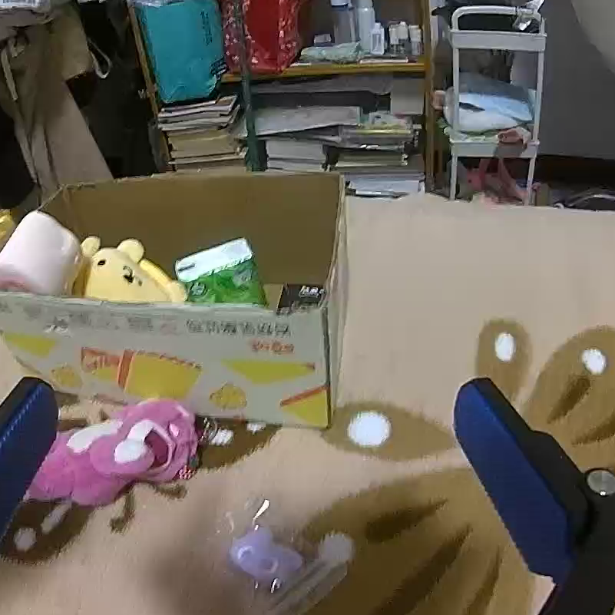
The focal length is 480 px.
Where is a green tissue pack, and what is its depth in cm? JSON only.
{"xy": [223, 274], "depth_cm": 32.2}
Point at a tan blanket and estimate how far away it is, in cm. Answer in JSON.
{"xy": [563, 288], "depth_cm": 35.4}
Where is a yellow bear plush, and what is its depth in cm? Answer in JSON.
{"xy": [127, 271], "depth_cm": 32.6}
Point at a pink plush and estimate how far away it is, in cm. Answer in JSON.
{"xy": [113, 453], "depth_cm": 25.0}
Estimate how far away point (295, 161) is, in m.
1.176
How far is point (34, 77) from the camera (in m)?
1.013
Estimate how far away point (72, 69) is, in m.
1.071
